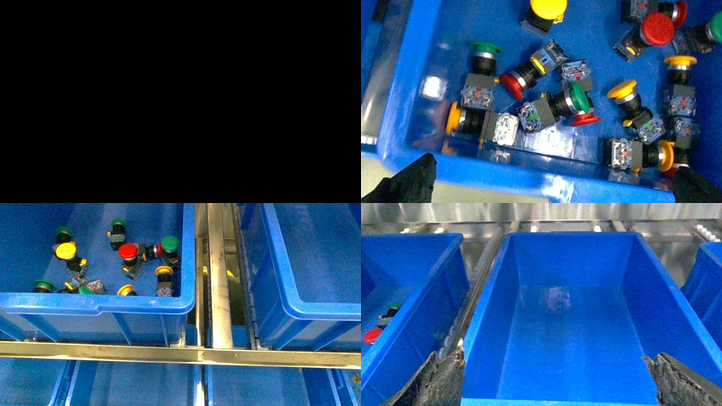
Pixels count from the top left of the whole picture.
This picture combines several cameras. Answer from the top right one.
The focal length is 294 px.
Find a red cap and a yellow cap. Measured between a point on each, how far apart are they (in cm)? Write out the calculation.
Red cap: at (658, 30), depth ~ 31.7 cm
Yellow cap: at (549, 1), depth ~ 31.0 cm
Offset across the image ~ 12.3 cm
Depth offset = 31.7 - 31.0 = 0.7 cm
Straight-line distance = sqrt(offset across the image**2 + depth offset**2) = sqrt(12.3**2 + 0.7**2) = 12.3 cm
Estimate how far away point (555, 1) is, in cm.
31.0
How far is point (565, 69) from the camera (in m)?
0.33
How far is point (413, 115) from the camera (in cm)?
16.7
